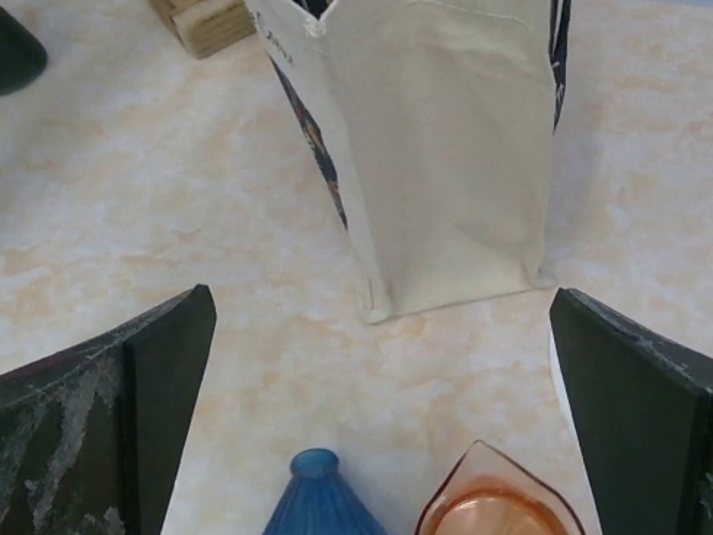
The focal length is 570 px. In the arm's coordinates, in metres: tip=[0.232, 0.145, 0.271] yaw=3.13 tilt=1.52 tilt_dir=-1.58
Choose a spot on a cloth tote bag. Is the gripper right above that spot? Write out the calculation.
Cloth tote bag: pixel (423, 72)
Spot straight below the gripper: (435, 501)
Offset right in the picture ≈ 0.012 m (measured in the arm's xy plane; from this camera angle, the point appears left of the landing spot)
Offset up in the picture ≈ 0.173 m
Picture right, in the arm's axes = (cos(yaw), sin(yaw)) = (cos(3.13), sin(3.13)) = (-1.000, 0.012)
Picture up, in the arm's axes = (-sin(yaw), cos(yaw)) = (-0.012, -1.000)
Move = offset right × picture right + offset up × picture up = 0.012 × (-1.000, 0.012) + 0.173 × (-0.012, -1.000) = (-0.014, -0.173) m
New position = tip + move = (0.232, 0.145) + (-0.014, -0.173) = (0.218, -0.028) m
Length of the move = √((-0.014)² + (-0.173)²) = 0.174 m
Lined up (within 0.02 m)? 0.174 ≥ 0.02, so no
